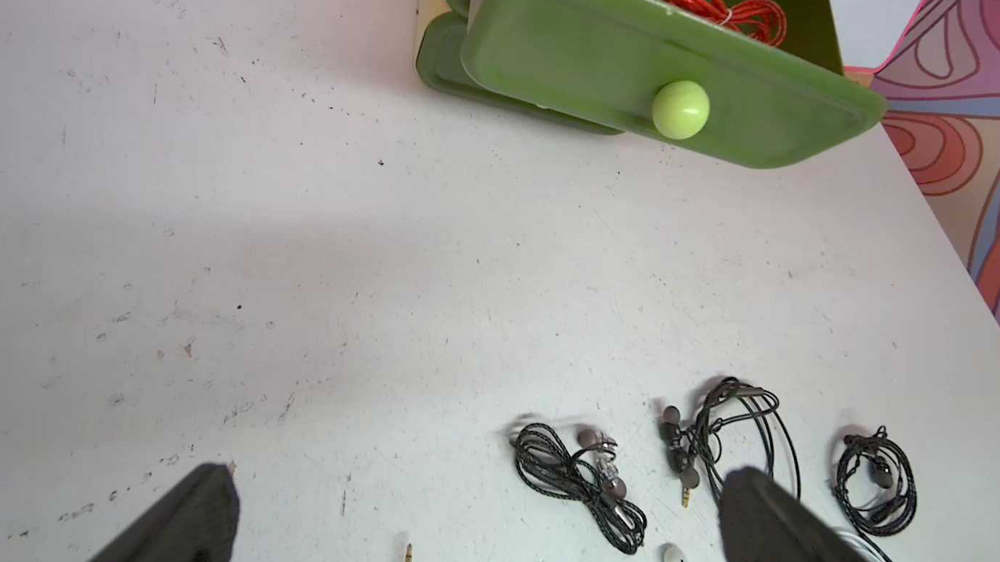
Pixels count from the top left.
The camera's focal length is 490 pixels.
Measured from the camera, the round knob located at (682,99) is 21 cm away.
